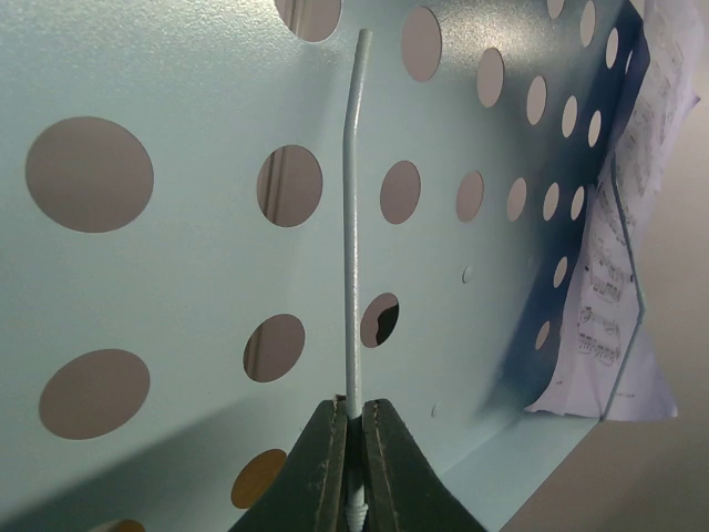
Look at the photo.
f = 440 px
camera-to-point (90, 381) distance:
8.3cm
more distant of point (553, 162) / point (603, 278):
point (603, 278)
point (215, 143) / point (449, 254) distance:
10.7cm
